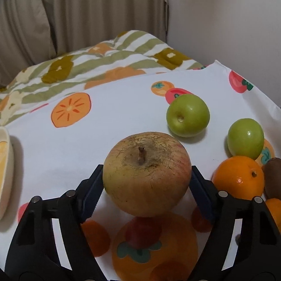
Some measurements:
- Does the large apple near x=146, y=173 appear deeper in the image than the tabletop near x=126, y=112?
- Nope
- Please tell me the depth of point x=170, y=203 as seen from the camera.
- Roughly 8.4 centimetres from the viewpoint.
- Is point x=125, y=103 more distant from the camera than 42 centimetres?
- Nope
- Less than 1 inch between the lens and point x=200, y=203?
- Nope
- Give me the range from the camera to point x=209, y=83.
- Approximately 23.6 centimetres.
